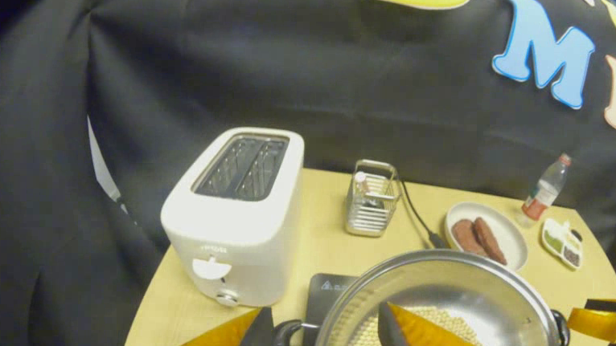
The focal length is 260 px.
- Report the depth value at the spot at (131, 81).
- 44.6 centimeters
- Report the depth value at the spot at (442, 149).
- 53.0 centimeters
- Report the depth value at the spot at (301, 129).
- 52.7 centimeters
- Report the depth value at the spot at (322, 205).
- 56.3 centimeters
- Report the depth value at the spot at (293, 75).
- 45.0 centimeters
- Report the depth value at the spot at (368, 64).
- 43.0 centimeters
